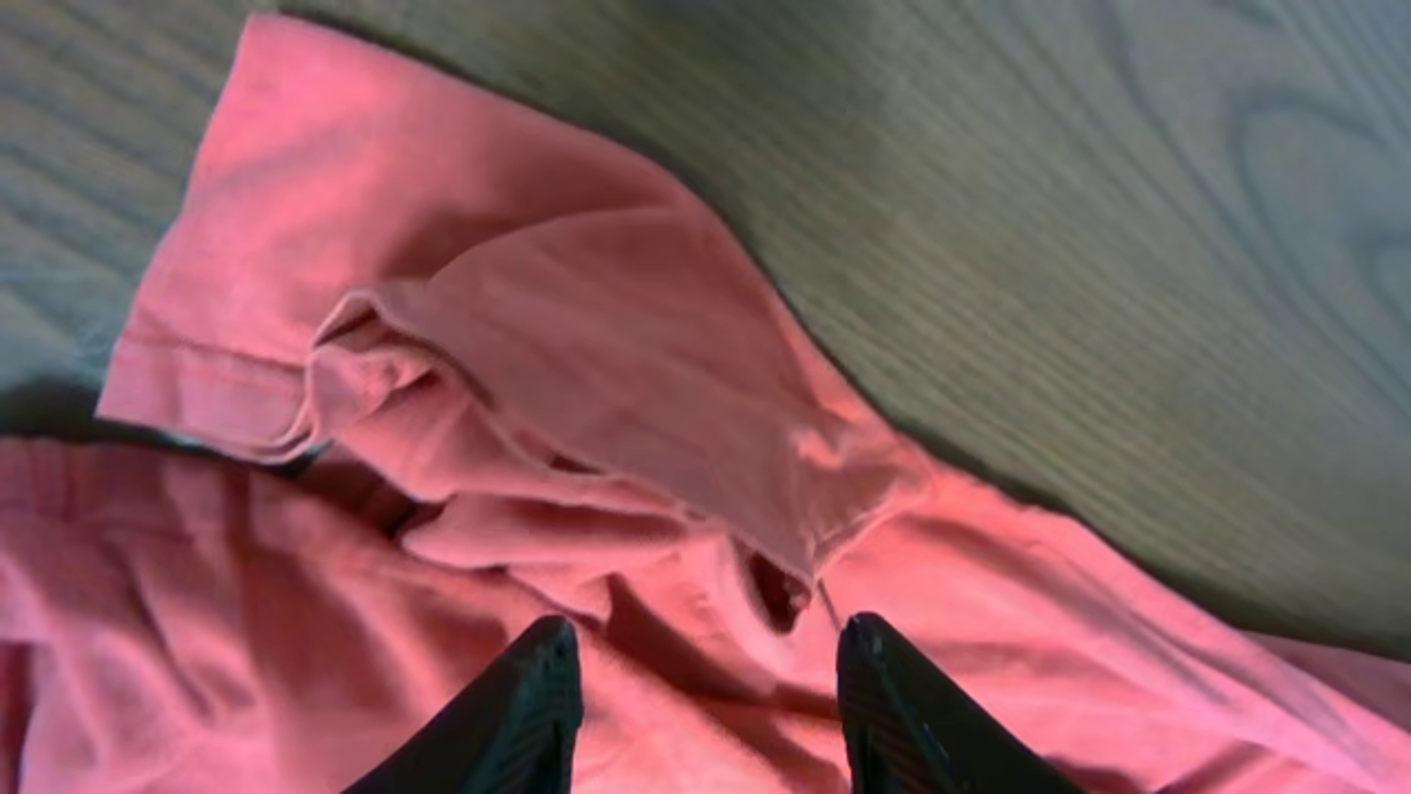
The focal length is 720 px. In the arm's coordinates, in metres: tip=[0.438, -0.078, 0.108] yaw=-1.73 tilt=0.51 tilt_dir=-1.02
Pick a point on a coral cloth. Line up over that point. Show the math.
Coral cloth: at (453, 307)
Where the gripper would land: (574, 497)
Offset right in the picture ≈ -0.024 m
Offset up in the picture ≈ 0.045 m
Picture right, in the arm's axes = (cos(yaw), sin(yaw)) = (cos(-1.73), sin(-1.73)) = (-0.159, -0.987)
Picture up, in the arm's axes = (-sin(yaw), cos(yaw)) = (0.987, -0.159)
Move = offset right × picture right + offset up × picture up = -0.024 × (-0.159, -0.987) + 0.045 × (0.987, -0.159) = (0.048, 0.017) m
Goal = tip + move = (0.438, -0.078) + (0.048, 0.017) = (0.486, -0.061) m
Length of the move = √(0.048² + 0.017²) = 0.051 m
Lined up to begin with (within 0.02 m)? 0.051 ≥ 0.02, so no
